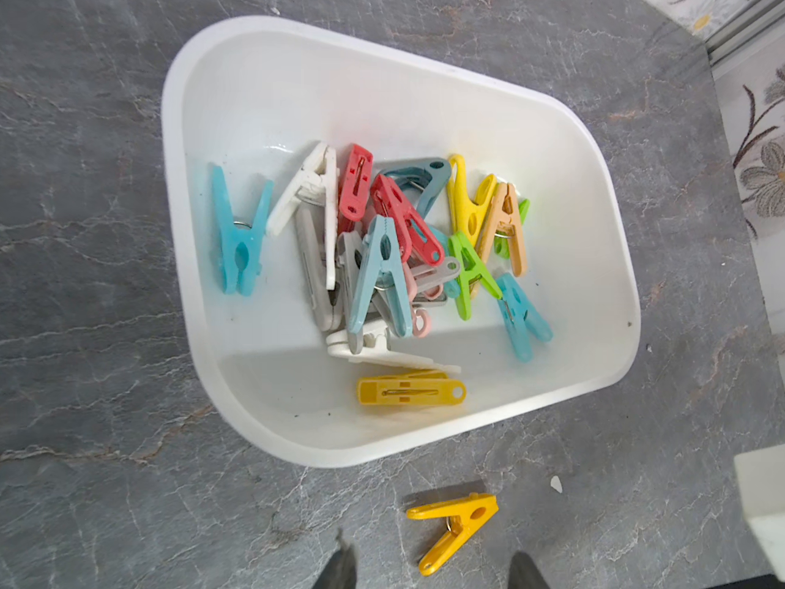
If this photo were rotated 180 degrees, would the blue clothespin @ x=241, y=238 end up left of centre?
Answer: No.
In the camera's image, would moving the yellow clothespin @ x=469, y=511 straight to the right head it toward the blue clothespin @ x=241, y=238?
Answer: No.
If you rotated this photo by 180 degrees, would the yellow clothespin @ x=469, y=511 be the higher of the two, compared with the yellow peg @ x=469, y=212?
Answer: Yes.
